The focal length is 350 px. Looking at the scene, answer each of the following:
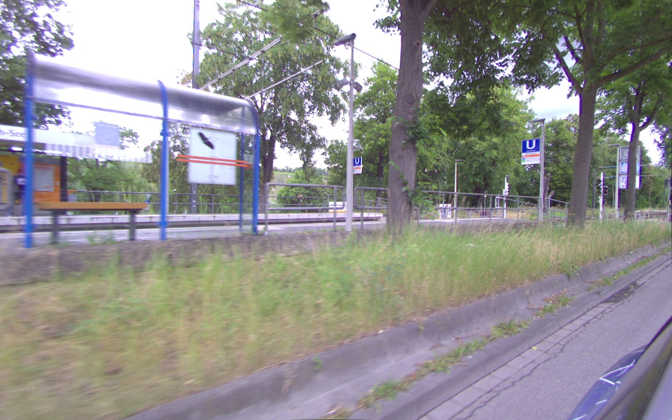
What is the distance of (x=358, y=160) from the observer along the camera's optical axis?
72.8 ft

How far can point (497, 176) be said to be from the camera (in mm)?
34990

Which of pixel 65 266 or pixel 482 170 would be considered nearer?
pixel 65 266

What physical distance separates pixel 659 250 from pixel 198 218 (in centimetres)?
1618

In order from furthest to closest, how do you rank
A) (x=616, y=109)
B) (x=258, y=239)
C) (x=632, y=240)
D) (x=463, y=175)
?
(x=463, y=175) > (x=616, y=109) > (x=632, y=240) > (x=258, y=239)

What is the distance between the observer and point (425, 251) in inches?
197

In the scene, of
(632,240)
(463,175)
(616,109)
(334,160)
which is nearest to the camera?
(632,240)

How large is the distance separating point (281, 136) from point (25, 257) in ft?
56.1

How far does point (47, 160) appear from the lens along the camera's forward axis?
30.4 m

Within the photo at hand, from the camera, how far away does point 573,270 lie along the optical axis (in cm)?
611

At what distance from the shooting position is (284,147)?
25419 millimetres

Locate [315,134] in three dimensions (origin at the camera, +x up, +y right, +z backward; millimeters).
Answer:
(4637, -1104, -23365)

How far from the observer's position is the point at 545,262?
5.63m

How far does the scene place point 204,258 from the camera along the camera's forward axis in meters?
5.09

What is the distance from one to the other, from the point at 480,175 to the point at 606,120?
50.1ft

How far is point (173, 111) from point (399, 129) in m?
3.92

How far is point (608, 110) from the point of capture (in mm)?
19798

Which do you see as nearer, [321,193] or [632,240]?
[632,240]

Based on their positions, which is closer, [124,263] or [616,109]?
[124,263]

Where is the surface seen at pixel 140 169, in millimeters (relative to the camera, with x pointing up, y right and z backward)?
(500, -2737, -4965)

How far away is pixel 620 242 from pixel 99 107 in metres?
11.6

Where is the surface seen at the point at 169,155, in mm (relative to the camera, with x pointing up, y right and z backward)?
(715, -2393, -5142)

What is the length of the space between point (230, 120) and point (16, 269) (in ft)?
10.8
